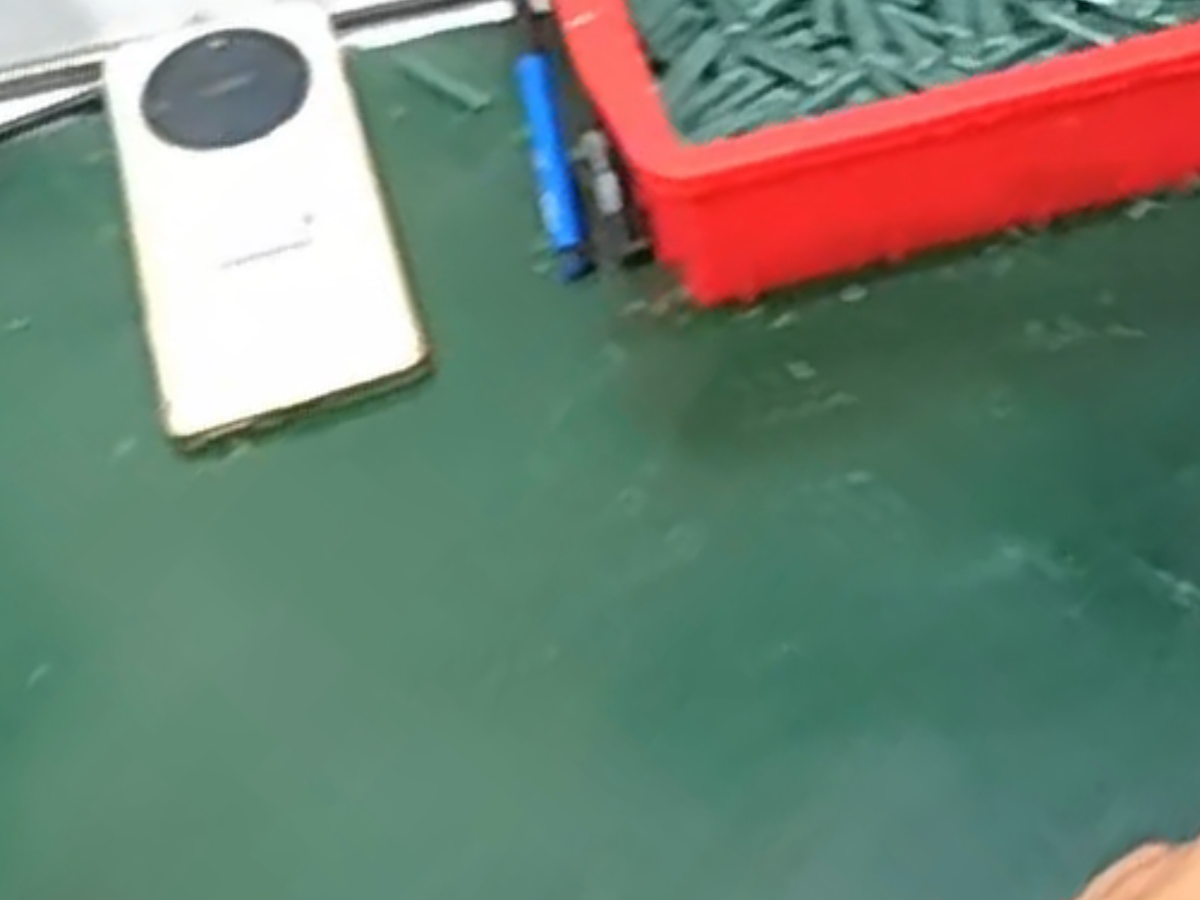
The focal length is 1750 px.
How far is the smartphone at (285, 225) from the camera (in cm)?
55.0
